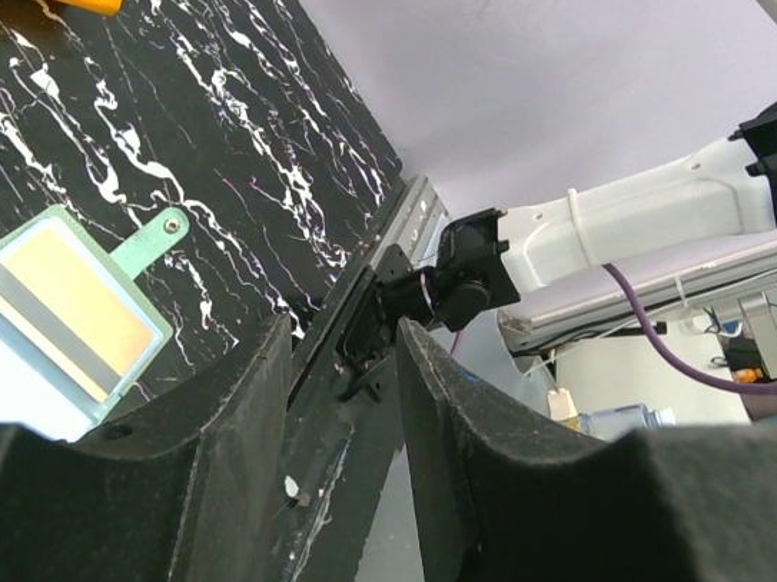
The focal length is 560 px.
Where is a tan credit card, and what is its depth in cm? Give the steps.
Location: (46, 289)
Edge pixels: (9, 255), (132, 366)
Size in the image = √((132 − 9)² + (366 − 255)²) = 166 px
Physical size ≈ 8.6 cm
Depth = focal length × physical size / size in the image = 560 × 8.6 / 166 = 29.0 cm
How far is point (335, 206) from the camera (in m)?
0.582
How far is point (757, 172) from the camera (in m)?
0.382
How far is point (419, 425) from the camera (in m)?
0.102
